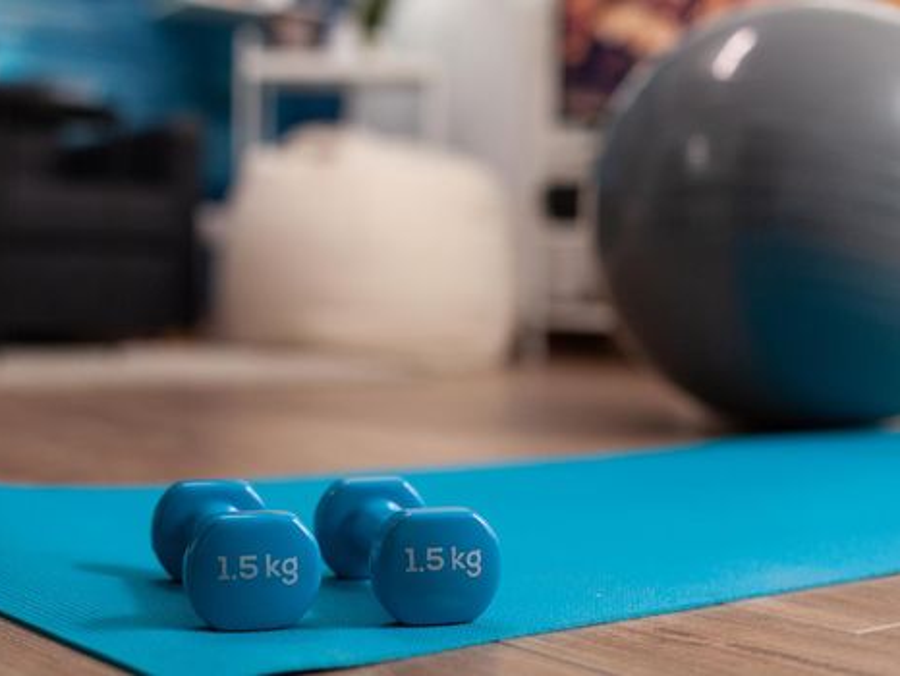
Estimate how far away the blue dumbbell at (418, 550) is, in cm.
110.9
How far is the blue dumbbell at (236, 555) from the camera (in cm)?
109.2
